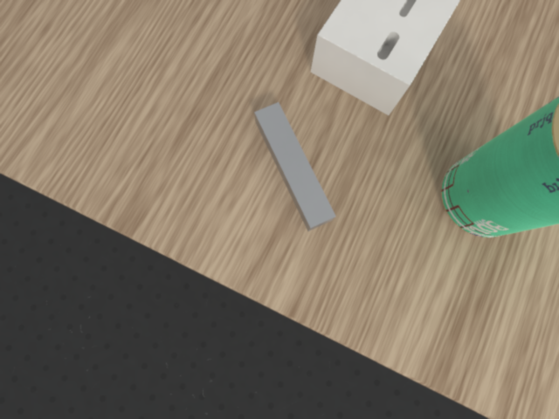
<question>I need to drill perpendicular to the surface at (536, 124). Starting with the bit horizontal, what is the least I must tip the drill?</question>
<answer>1°</answer>
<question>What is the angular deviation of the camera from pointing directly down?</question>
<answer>12°</answer>
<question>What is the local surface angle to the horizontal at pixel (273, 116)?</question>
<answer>0°</answer>
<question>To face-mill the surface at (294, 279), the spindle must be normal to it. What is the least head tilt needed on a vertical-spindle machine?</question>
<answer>0°</answer>
